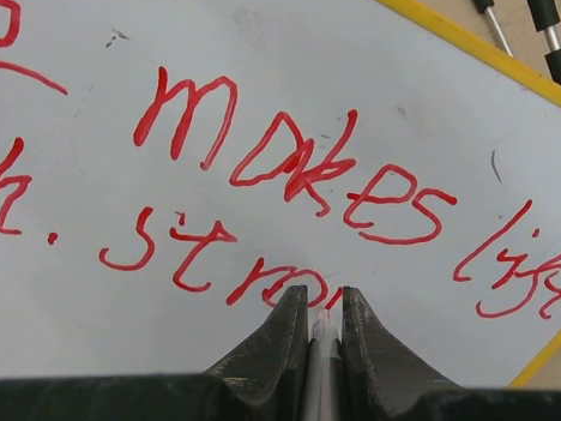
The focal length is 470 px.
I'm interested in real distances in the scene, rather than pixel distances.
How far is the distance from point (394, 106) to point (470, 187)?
1.69 inches

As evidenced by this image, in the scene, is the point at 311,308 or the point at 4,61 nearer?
the point at 4,61

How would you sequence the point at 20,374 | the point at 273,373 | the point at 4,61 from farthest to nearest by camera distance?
the point at 20,374 > the point at 4,61 > the point at 273,373

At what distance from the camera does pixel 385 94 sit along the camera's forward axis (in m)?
0.156

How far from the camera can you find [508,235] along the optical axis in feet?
0.579

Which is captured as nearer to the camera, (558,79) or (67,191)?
(67,191)

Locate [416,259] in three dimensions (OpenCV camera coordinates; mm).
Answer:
(55, 20, 184)

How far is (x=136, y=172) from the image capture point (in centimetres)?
17.4

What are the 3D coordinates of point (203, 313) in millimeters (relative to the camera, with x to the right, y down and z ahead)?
(-32, 43, 200)

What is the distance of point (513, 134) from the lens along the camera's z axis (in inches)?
6.24

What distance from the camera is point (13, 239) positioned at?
0.189 meters

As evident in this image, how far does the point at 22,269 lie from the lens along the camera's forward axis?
19.4cm

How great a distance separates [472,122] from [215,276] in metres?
0.113

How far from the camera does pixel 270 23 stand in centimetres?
14.9

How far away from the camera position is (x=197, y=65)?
15.6 centimetres

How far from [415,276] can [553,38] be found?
0.404ft

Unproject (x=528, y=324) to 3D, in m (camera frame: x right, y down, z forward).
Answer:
(0.109, 0.050, 0.195)

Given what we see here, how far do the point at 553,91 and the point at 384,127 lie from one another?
2.27 inches

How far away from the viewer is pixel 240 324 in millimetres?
201

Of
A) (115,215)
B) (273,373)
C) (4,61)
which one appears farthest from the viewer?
(115,215)

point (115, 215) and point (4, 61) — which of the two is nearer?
point (4, 61)

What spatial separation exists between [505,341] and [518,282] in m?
0.032

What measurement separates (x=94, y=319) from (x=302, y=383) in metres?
0.132
